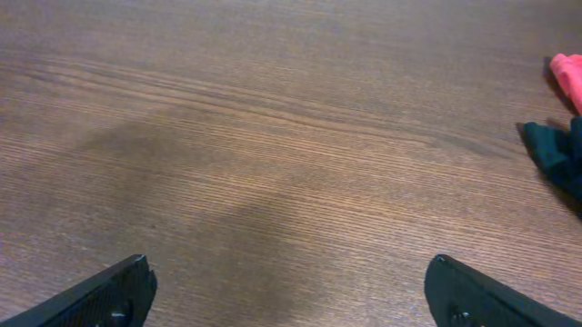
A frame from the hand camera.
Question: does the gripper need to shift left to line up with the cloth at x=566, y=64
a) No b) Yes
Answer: a) No

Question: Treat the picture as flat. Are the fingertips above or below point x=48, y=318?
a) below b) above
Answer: b) above

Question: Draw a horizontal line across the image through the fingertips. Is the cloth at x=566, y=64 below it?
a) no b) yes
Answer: a) no

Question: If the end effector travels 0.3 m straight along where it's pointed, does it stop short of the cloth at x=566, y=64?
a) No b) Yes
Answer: a) No

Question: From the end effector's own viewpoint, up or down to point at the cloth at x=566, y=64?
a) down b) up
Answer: b) up

